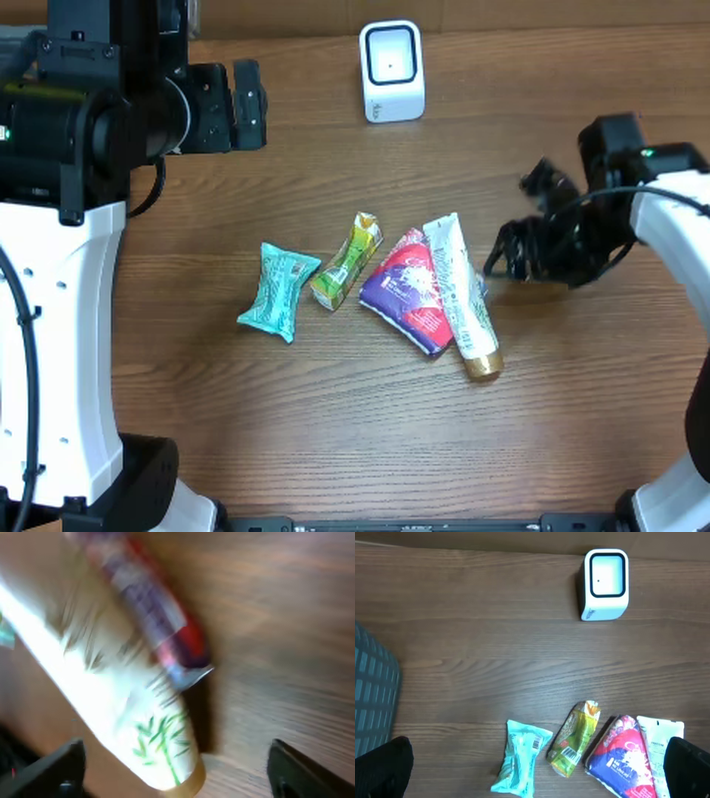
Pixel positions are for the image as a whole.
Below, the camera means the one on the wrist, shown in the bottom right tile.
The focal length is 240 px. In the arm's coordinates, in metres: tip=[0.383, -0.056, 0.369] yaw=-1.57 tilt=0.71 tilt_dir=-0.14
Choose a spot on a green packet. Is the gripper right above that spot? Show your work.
Green packet: pixel (574, 748)
Spot straight below the gripper: (511, 731)
Gap right in the image ≈ 0.106 m
Gap up in the image ≈ -0.028 m
Image right, in the arm's axes = (cos(yaw), sin(yaw)) = (cos(-1.57), sin(-1.57)) = (0.001, -1.000)
Image up, in the arm's axes = (-sin(yaw), cos(yaw)) = (1.000, 0.001)
Move = gap right · image right + gap up · image up = 0.106 · (0.001, -1.000) + (-0.028) · (1.000, 0.001) = (-0.028, -0.106) m
Target = tip + move = (0.383, -0.056) + (-0.028, -0.106) = (0.355, -0.162) m
Distance to move = √((-0.028)² + (-0.106)²) = 0.110 m
Lined up (within 0.02 m)? 0.110 ≥ 0.02, so no
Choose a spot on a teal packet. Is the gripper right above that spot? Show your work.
Teal packet: pixel (518, 768)
Spot straight below the gripper: (511, 731)
Gap right in the image ≈ 0.013 m
Gap up in the image ≈ -0.063 m
Image right, in the arm's axes = (cos(yaw), sin(yaw)) = (cos(-1.57), sin(-1.57)) = (0.001, -1.000)
Image up, in the arm's axes = (-sin(yaw), cos(yaw)) = (1.000, 0.001)
Move = gap right · image right + gap up · image up = 0.013 · (0.001, -1.000) + (-0.063) · (1.000, 0.001) = (-0.063, -0.013) m
Target = tip + move = (0.383, -0.056) + (-0.063, -0.013) = (0.320, -0.069) m
Distance to move = √((-0.063)² + (-0.013)²) = 0.064 m
Lined up (within 0.02 m)? 0.064 ≥ 0.02, so no
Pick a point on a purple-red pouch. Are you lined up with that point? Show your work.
Purple-red pouch: pixel (617, 767)
Spot straight below the gripper: (511, 731)
Gap right in the image ≈ 0.179 m
Gap up in the image ≈ -0.059 m
Image right, in the arm's axes = (cos(yaw), sin(yaw)) = (cos(-1.57), sin(-1.57)) = (0.001, -1.000)
Image up, in the arm's axes = (-sin(yaw), cos(yaw)) = (1.000, 0.001)
Move = gap right · image right + gap up · image up = 0.179 · (0.001, -1.000) + (-0.059) · (1.000, 0.001) = (-0.059, -0.179) m
Target = tip + move = (0.383, -0.056) + (-0.059, -0.179) = (0.324, -0.235) m
Distance to move = √((-0.059)² + (-0.179)²) = 0.188 m
Lined up (within 0.02 m)? 0.188 ≥ 0.02, so no
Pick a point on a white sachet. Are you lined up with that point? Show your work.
White sachet: pixel (657, 753)
Spot straight below the gripper: (511, 731)
Gap right in the image ≈ 0.272 m
Gap up in the image ≈ -0.039 m
Image right, in the arm's axes = (cos(yaw), sin(yaw)) = (cos(-1.57), sin(-1.57)) = (0.001, -1.000)
Image up, in the arm's axes = (-sin(yaw), cos(yaw)) = (1.000, 0.001)
Move = gap right · image right + gap up · image up = 0.272 · (0.001, -1.000) + (-0.039) · (1.000, 0.001) = (-0.039, -0.272) m
Target = tip + move = (0.383, -0.056) + (-0.039, -0.272) = (0.344, -0.328) m
Distance to move = √((-0.039)² + (-0.272)²) = 0.275 m
Lined up (within 0.02 m)? 0.275 ≥ 0.02, so no
